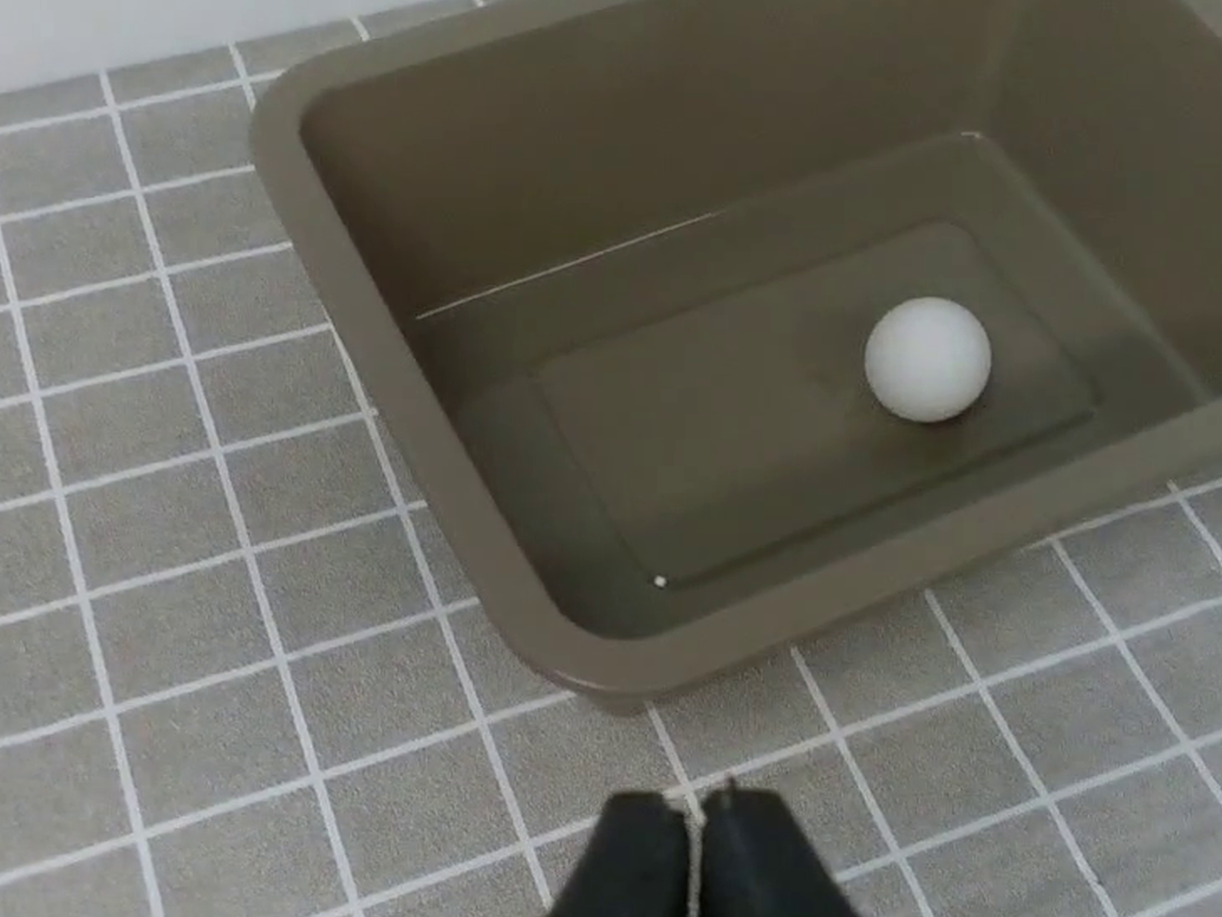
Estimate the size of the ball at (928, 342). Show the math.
Physical span ≈ 4.0 cm
Edge pixels: (928, 297), (928, 423)
Span in the image = 423 − 297 = 126 px
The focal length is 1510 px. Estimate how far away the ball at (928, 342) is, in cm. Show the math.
Distance from the camera = focal length × physical span ÷ span in the image = 1510 × 4.0 ÷ 126 = 47.9 cm
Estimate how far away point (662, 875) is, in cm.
9.9
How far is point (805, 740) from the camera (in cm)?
43.6
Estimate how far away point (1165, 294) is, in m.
0.522
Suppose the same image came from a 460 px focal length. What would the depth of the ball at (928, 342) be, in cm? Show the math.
Distance from the camera = focal length × physical span ÷ span in the image = 460 × 4.0 ÷ 126 = 14.6 cm
